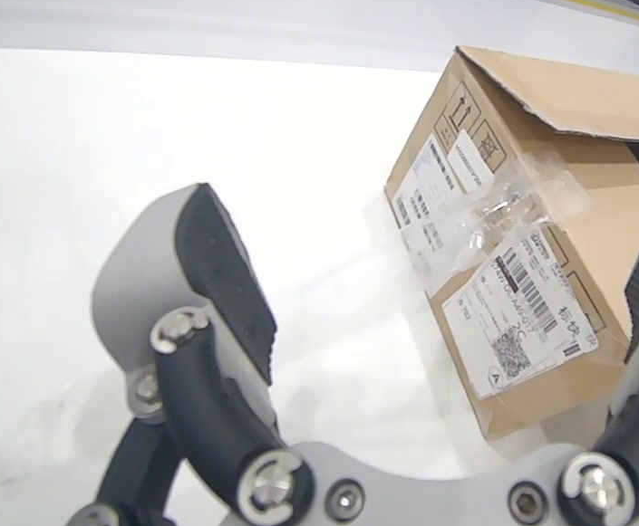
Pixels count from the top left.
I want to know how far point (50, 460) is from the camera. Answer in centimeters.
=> about 26.9 cm
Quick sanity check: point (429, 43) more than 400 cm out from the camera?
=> no
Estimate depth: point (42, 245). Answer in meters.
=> about 0.321 m
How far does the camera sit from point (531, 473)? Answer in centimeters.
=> about 6.0 cm
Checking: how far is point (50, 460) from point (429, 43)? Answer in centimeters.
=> about 199.1 cm
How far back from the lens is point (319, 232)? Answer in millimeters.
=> about 374 mm
